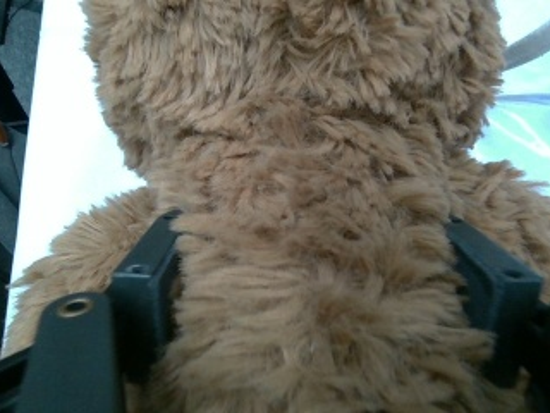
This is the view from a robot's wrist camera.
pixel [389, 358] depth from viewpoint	6.7 centimetres
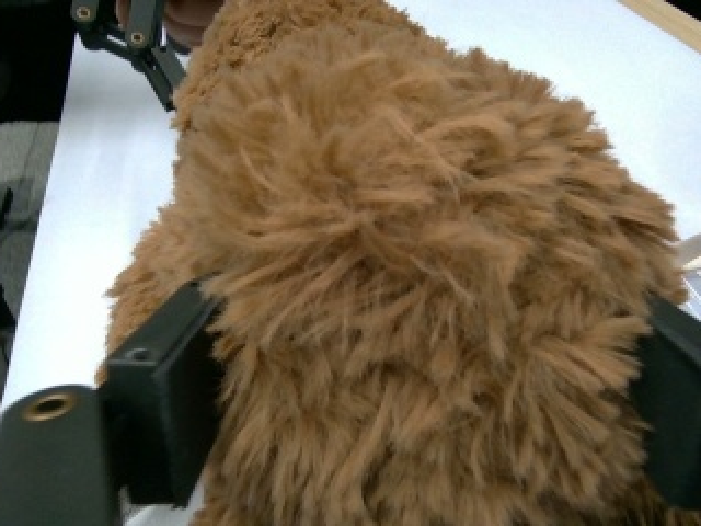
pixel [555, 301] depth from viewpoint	6.9 centimetres
